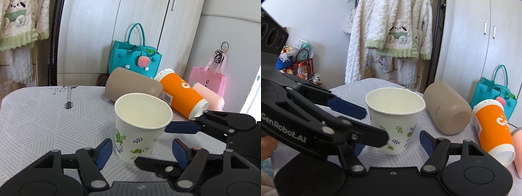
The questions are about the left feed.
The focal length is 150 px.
**Give your best guess for how wide the white paper cup at (139,127) is. Reply in plain English.**
It measures about 2.2 inches.

**Which lies at a shorter distance from the camera: the pink cup at (210,95) or the teal bag at (135,58)? Reply in plain English.**
The pink cup is closer to the camera.

**Tell me how far into the scene the beige tumbler at (133,87) sits, measured from the camera. Reply in plain English.**
About 10.6 inches.

**Tell me how far it is between the pink cup at (210,95) and the patterned tablecloth at (40,119). Reply in plain English.**
Roughly 15.7 inches.

**From where the camera stands, is the patterned tablecloth at (40,119) or the white paper cup at (139,127) closer? Reply in plain English.**
The white paper cup sits closer.

